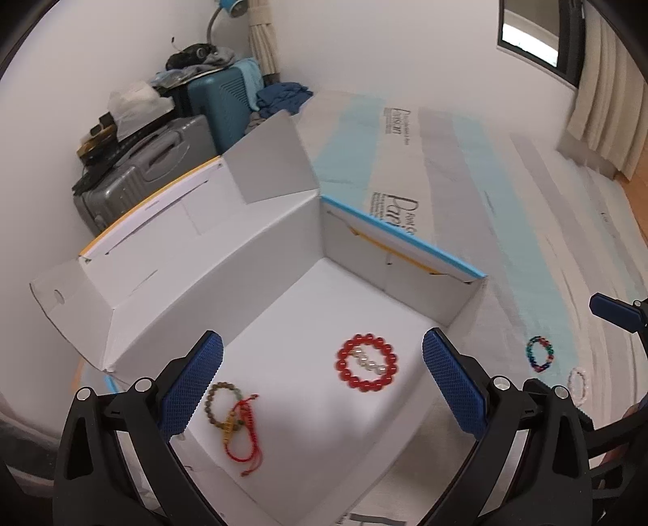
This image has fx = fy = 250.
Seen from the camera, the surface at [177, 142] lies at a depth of 0.56 m.
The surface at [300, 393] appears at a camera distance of 0.27 m.
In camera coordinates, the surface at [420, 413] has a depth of 0.17 m.
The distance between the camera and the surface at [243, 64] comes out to 0.70 m.
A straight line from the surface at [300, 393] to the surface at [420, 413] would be 0.15 m long.
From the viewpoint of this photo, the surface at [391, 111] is 0.81 m away.
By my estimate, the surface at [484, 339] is 0.30 m from the camera.
